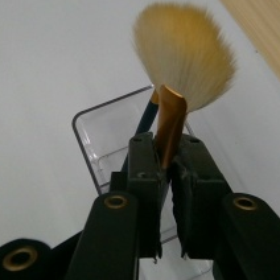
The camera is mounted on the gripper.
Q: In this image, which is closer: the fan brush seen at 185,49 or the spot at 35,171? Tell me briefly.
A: Should be the fan brush seen at 185,49.
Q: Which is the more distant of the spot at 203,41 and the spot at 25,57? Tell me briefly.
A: Looks like the spot at 25,57.
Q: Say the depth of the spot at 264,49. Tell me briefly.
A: Roughly 338 mm.
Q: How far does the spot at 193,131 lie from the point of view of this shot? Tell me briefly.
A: 275 mm or so.
